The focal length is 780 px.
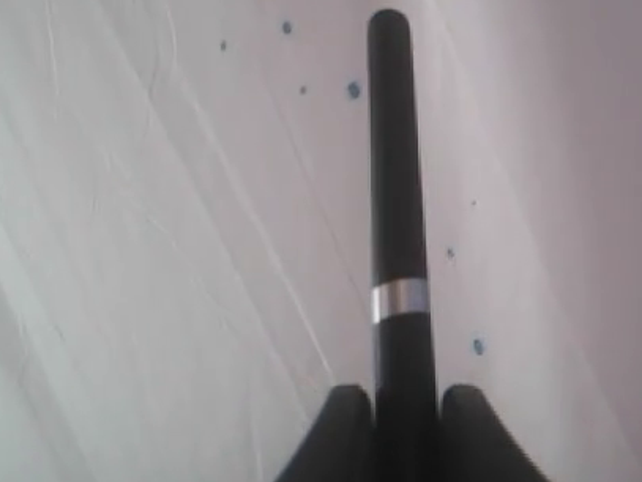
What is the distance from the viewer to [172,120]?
0.613 metres

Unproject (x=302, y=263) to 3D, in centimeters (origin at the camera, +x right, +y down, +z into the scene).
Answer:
(-1.4, 1.7, 57.0)

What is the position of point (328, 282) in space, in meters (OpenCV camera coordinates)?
(0.006, 0.030, 0.559)

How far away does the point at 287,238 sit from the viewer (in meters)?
0.572

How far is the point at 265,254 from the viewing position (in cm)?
59.2

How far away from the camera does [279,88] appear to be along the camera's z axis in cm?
53.5

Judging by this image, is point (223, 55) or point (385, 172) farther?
point (223, 55)

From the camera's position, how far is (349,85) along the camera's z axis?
49.8 cm

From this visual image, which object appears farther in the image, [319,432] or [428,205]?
[428,205]

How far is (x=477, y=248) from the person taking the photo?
18.58 inches

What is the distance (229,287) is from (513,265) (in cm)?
25.4

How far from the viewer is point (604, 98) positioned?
1.292ft

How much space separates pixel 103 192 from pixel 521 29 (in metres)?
0.417

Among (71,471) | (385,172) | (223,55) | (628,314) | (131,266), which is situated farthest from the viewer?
(71,471)

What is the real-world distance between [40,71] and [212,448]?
0.362m

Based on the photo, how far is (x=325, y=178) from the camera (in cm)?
53.3

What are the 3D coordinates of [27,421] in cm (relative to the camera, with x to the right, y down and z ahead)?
(-32.4, 20.1, 90.5)

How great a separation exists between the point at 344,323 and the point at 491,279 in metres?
0.130

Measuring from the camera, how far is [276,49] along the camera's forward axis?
20.72 inches

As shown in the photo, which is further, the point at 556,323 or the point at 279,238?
the point at 279,238

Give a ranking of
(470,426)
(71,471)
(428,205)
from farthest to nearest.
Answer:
1. (71,471)
2. (428,205)
3. (470,426)

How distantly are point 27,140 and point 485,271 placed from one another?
0.472 metres

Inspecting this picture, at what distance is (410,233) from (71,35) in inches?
23.60
